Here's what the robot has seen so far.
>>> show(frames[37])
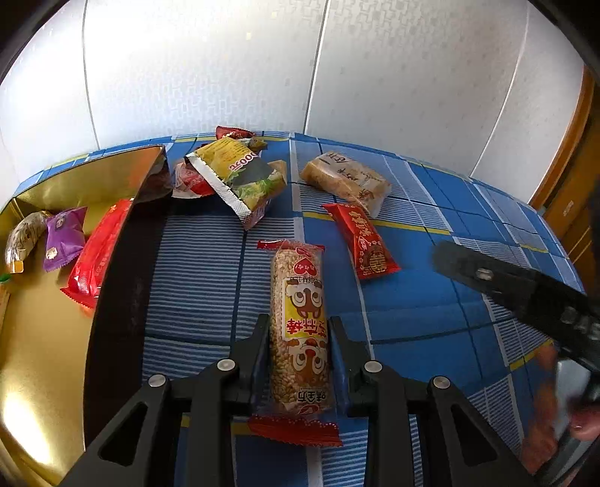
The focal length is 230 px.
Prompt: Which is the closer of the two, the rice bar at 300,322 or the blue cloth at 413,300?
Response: the rice bar

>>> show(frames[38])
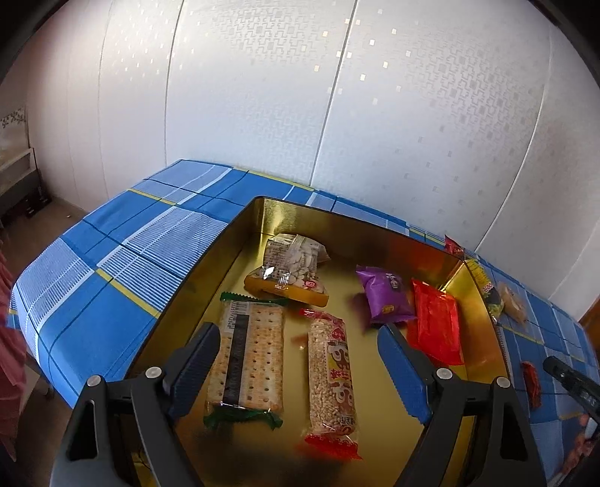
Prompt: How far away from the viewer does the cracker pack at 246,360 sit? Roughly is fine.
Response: about 142 mm

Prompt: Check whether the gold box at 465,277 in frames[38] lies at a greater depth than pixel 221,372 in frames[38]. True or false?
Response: true

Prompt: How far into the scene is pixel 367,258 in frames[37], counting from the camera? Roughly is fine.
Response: about 155 mm

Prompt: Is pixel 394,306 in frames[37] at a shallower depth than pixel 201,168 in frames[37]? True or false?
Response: true

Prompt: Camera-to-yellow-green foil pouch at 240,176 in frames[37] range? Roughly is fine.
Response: about 175 mm

